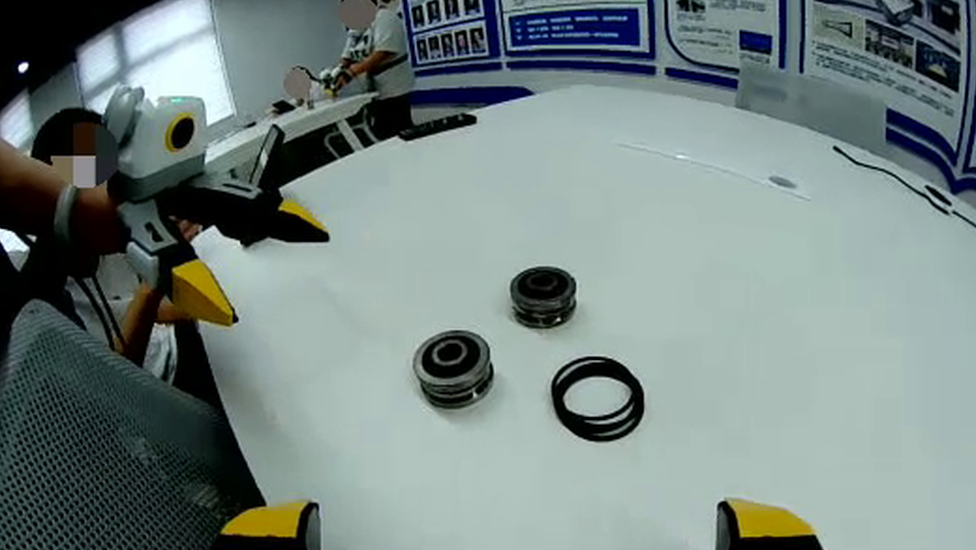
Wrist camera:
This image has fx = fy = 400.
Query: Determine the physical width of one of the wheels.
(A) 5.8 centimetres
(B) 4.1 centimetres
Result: B
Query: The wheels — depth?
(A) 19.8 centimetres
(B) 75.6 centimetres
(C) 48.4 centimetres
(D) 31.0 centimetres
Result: A
